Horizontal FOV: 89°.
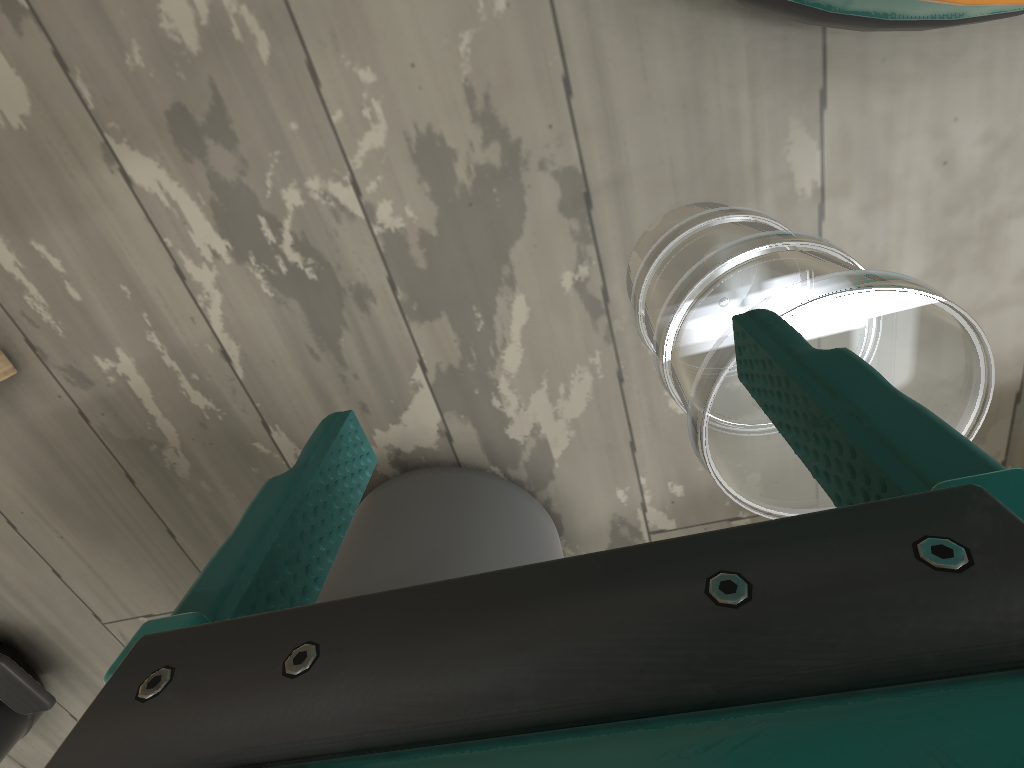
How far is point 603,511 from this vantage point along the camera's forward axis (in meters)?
0.483

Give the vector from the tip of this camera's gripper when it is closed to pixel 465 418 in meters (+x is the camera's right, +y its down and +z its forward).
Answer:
(-0.047, 0.026, 0.287)

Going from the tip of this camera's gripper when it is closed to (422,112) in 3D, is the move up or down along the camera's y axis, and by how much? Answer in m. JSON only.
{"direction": "up", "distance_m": 0.177}

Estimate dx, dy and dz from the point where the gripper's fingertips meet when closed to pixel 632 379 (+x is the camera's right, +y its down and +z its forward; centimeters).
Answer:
(8.9, -0.6, 26.5)

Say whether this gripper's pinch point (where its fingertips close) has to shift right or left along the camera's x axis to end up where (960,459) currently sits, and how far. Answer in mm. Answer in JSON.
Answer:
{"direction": "right", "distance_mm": 58}

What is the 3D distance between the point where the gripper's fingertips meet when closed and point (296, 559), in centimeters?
7.6

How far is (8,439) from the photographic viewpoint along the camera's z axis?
46.5 centimetres

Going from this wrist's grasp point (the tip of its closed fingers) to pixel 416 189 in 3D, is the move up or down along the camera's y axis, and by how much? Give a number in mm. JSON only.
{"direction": "up", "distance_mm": 136}

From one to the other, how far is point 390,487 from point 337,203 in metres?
0.234

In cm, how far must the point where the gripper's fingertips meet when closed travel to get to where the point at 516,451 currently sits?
30.7

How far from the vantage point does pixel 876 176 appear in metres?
0.342

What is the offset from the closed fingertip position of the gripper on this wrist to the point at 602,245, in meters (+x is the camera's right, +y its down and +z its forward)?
(0.056, -0.101, 0.216)

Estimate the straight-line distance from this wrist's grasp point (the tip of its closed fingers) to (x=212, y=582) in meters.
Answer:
0.091

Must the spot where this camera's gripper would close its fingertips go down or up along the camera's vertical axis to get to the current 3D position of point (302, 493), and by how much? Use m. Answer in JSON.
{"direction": "down", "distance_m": 0.023}

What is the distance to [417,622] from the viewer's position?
2.47 inches

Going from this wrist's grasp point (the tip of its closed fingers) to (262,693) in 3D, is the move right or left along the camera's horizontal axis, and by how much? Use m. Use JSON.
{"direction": "left", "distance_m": 0.037}

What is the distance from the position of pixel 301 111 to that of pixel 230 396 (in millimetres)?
235

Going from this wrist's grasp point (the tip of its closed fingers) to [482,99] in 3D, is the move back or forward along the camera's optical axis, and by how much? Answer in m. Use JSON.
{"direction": "forward", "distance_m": 0.176}

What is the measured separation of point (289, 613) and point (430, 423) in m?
0.375

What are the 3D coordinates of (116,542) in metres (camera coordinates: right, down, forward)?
(-0.397, 0.159, 0.521)
